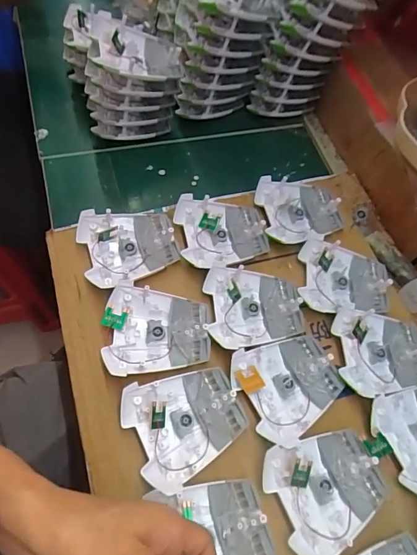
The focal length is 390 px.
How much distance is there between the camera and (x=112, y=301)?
42.6cm

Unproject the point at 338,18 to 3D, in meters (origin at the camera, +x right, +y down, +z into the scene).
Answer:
(0.167, -0.332, 0.504)

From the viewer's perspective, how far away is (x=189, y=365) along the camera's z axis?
407 millimetres

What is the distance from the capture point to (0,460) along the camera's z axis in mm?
281

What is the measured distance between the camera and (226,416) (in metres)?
0.392

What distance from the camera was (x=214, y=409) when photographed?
0.394m

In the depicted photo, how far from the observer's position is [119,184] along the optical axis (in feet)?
1.726

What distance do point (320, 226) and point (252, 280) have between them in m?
0.133

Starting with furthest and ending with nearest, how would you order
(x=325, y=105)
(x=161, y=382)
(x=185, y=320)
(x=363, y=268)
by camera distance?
(x=325, y=105) > (x=363, y=268) > (x=185, y=320) > (x=161, y=382)

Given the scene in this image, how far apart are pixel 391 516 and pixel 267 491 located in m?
0.124

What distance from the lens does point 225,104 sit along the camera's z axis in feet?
1.889

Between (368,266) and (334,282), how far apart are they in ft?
0.173

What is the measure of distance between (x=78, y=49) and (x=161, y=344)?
41.2 cm

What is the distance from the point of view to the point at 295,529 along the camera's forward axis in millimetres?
351

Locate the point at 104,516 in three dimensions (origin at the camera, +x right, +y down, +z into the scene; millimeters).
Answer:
(-68, 157, 258)

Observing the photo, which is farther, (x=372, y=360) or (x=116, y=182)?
(x=116, y=182)

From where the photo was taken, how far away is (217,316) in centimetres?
43.4

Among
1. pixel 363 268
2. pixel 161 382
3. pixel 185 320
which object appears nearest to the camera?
pixel 161 382

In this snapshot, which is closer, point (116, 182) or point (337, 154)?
point (116, 182)

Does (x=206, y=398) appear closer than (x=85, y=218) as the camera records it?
Yes

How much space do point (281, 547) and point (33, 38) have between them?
74.7 centimetres

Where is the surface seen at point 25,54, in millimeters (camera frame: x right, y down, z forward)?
(-290, -355, 626)

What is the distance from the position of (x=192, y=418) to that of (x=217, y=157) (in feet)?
1.190
